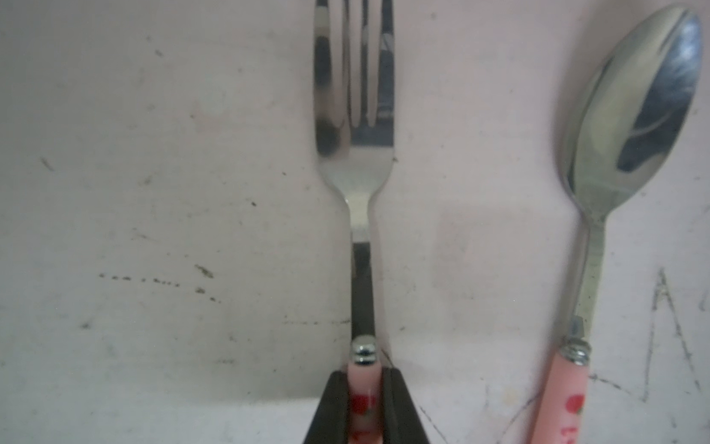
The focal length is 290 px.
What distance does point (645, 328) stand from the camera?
0.102 metres

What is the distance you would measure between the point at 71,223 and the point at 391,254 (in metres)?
0.093

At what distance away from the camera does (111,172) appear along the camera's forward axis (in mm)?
84

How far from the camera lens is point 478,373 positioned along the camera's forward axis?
0.330 feet

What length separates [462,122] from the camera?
0.286 ft

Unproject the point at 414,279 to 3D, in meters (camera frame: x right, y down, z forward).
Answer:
(0.020, 0.018, 0.094)

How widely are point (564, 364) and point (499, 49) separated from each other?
97 mm

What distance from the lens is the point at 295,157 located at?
86 mm

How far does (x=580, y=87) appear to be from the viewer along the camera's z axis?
0.088 m

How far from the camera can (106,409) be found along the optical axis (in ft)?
0.309

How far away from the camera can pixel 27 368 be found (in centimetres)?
9.0

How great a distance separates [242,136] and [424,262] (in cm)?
6.6

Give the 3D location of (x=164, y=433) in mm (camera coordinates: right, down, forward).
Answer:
(-62, 65, 97)

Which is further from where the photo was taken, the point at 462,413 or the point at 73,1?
the point at 462,413

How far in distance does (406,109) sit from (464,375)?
8.7 cm

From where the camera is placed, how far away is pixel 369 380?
0.084 meters

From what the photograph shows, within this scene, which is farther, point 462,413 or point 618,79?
point 462,413

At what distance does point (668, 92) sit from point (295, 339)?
0.128 meters

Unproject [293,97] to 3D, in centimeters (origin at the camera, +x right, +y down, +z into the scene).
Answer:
(-1.7, -3.3, 8.4)

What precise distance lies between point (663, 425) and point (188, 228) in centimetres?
18.9
